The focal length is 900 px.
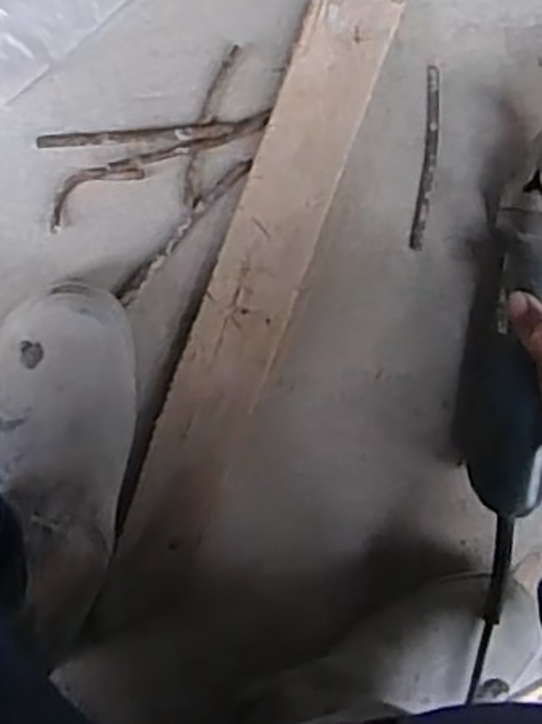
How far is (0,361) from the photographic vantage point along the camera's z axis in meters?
0.576

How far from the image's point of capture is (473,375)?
631mm

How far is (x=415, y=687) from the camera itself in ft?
2.000

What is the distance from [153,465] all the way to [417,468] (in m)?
0.187

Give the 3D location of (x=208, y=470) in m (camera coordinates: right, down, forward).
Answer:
(-0.042, 0.072, 0.620)

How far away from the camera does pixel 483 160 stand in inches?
24.80

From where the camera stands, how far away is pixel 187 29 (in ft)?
1.935

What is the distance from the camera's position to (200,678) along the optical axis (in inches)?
24.21

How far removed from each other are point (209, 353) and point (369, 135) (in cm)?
18.7

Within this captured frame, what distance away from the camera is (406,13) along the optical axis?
0.611 metres

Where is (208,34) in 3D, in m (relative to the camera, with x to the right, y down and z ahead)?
(-0.043, -0.223, 0.593)

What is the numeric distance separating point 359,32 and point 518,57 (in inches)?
4.95

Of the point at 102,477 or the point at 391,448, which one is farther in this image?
the point at 391,448

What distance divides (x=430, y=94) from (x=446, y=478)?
0.907 feet

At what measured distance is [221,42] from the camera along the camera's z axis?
594 mm

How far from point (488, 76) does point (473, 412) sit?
9.51 inches

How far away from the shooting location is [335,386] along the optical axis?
636 millimetres

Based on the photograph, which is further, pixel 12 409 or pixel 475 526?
pixel 475 526

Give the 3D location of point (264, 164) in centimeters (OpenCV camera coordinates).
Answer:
(-0.4, -13.5, 60.5)

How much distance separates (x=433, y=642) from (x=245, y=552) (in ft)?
0.455

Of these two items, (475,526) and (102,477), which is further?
(475,526)
